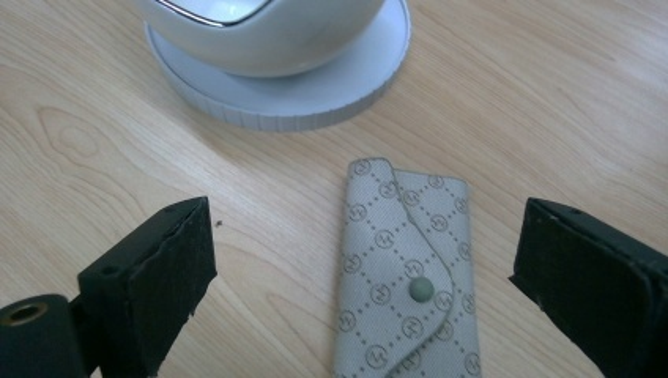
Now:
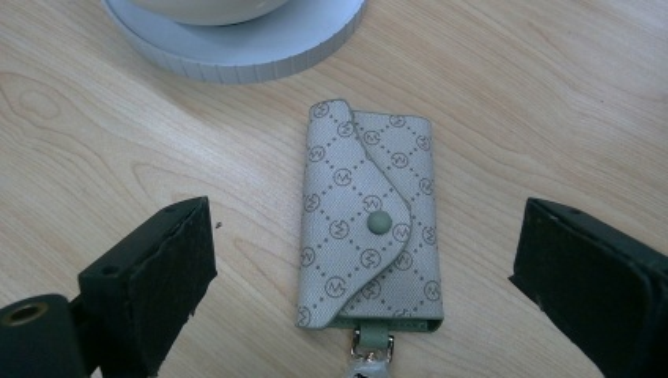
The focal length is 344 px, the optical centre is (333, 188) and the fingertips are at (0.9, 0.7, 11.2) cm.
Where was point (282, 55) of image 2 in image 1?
[323, 108]
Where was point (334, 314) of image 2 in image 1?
out of view
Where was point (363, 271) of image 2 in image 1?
[404, 341]
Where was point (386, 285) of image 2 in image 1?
[427, 356]
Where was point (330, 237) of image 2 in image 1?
[371, 301]
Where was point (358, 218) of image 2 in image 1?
[399, 283]
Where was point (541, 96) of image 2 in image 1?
[571, 161]
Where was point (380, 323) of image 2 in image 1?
out of view
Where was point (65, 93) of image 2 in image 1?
[105, 131]
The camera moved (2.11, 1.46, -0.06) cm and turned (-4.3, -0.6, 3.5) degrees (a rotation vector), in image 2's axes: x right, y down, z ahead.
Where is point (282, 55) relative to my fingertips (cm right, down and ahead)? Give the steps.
Same point in image 1: (323, 108)
Lens distortion: small
With the camera's turn undone = (323, 108) rotated by (4.3, 0.6, -3.5) degrees = (321, 81)
Disparity in x = 321 − 282 = 39 px
Pixels from centre = 321 − 333 = -12 px
Depth = (focal length × move right − pixels from centre × move ahead) / disparity = (344 × 2.11 − (-12) × (-0.06)) / 39 = (725.84 − 0.72) / 39 = 725.12 / 39 = 18.6 cm
Right of the camera = (x − centre x) × depth / focal length = (282 − 333) × 18.6 / 344 = -2.8 cm
Down from the camera = (y − centre y) × depth / focal length = (55 − 188) × 18.6 / 344 = -7.2 cm
Offset = (right, down, depth) − fingertips = (-2.8, -7.2, 18.6) − (0.9, 0.7, 11.2) = (-3.7, -7.9, 7.4) cm
Would the fingertips close on that exact spot? no
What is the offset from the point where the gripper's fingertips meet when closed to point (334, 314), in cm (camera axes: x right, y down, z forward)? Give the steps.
Same point in image 1: out of view, so can't triangulate
Depth by eye ≈ 13.4 cm
Right of the camera = (x − centre x) × depth / focal length = (334 − 333) × 13.4 / 344 = 0.0 cm
Down from the camera = (y − centre y) × depth / focal length = (314 − 188) × 13.4 / 344 = 4.9 cm
Offset = (right, down, depth) − fingertips = (0.0, 4.9, 13.4) − (0.9, 0.7, 11.2) = (-0.9, 4.2, 2.2) cm
Would the fingertips close on that exact spot? no
